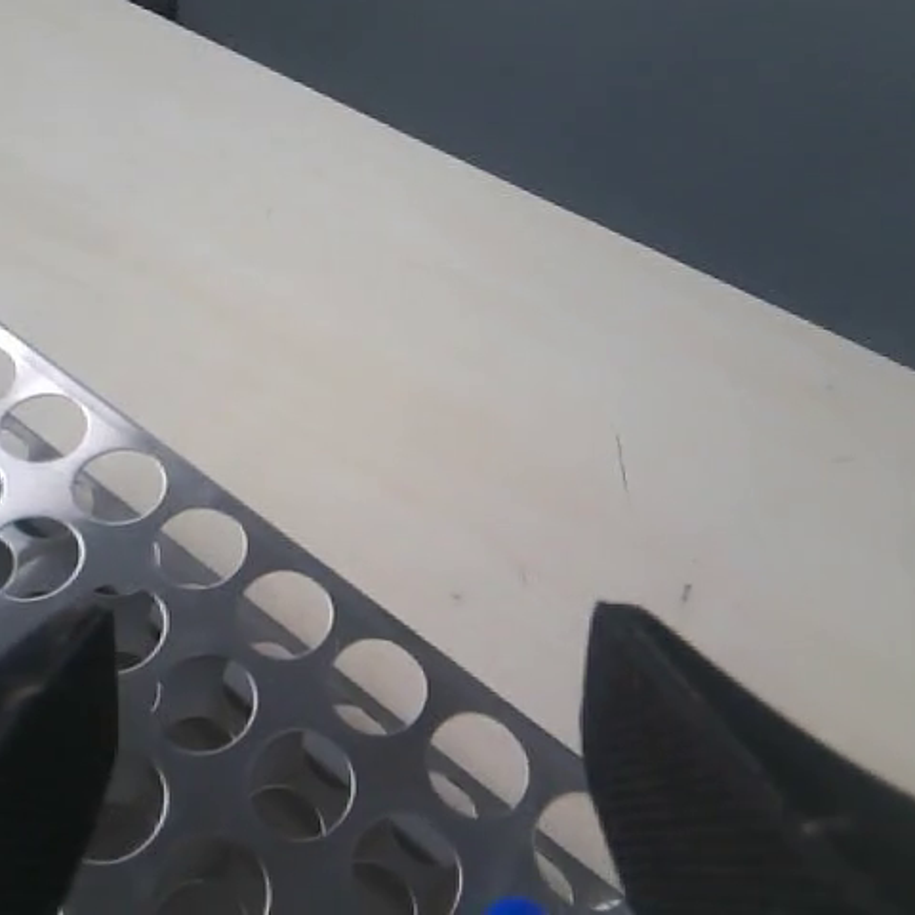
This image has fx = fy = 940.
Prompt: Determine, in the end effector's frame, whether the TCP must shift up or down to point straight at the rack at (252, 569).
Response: You'd move down.

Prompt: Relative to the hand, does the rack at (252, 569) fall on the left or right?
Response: Left, as far as I can tell.

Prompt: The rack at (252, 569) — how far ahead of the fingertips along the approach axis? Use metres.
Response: It's 0.093m.

